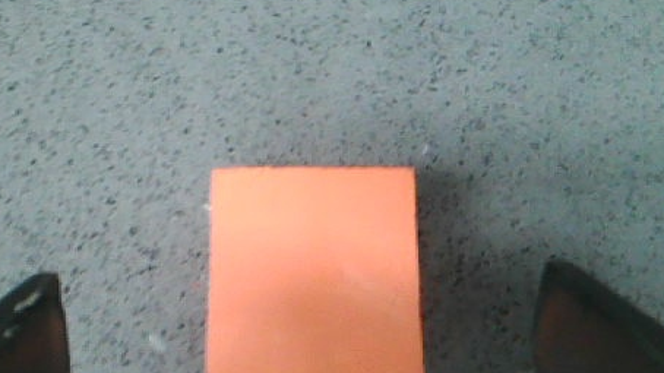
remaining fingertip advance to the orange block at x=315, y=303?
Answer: 0.070 m.
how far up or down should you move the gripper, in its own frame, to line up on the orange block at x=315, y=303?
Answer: 0.044 m down.
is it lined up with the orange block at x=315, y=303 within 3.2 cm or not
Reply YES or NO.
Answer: NO.
